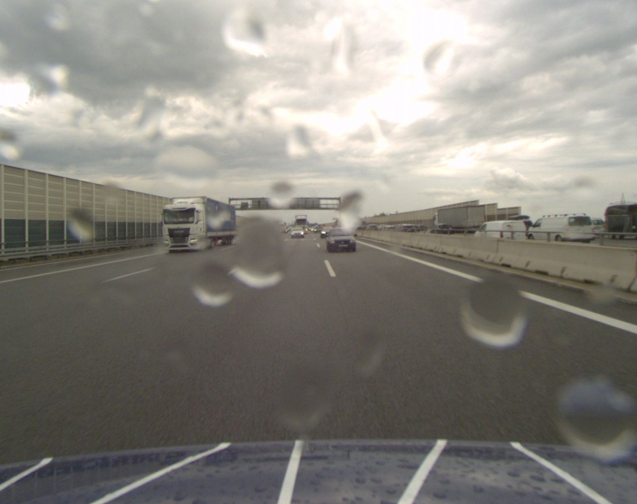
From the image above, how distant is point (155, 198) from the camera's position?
4512 cm

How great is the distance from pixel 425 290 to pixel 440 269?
4.46 metres

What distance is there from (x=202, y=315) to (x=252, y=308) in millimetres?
1035

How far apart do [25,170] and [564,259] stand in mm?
27472

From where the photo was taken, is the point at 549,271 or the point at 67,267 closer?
the point at 549,271

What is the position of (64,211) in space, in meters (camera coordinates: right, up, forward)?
(-17.61, 2.82, 28.12)

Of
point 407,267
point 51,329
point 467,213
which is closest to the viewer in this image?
point 51,329

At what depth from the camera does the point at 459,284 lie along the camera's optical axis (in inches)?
437

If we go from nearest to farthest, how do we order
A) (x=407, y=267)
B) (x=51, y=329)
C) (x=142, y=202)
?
1. (x=51, y=329)
2. (x=407, y=267)
3. (x=142, y=202)

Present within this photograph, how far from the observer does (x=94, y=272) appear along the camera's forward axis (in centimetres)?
1763

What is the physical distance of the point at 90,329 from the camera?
7293 mm

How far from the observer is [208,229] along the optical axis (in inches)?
1258

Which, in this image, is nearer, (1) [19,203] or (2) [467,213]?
(1) [19,203]

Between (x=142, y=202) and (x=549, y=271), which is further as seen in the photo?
(x=142, y=202)

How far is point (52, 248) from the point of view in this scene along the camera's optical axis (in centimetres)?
2508

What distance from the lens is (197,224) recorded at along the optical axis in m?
29.1

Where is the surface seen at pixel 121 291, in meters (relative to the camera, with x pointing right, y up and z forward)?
(-5.50, -1.09, 11.50)

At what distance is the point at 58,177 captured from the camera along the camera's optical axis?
2745cm

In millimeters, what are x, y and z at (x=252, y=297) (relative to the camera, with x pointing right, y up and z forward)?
(-1601, -1059, 9974)

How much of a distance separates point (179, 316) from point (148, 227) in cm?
3863

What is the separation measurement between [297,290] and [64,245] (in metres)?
24.4

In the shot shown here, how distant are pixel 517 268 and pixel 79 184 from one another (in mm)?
29699

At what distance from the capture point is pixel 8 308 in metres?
9.52
